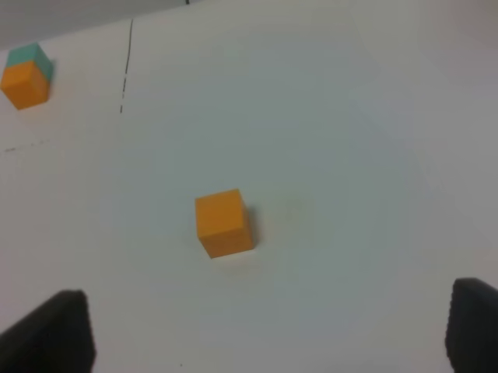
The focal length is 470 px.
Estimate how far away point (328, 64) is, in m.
0.549
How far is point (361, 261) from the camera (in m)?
0.380
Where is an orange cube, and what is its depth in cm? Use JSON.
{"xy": [224, 222], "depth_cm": 38.2}
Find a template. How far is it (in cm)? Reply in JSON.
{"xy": [25, 78], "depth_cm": 59.0}
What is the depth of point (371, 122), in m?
0.476
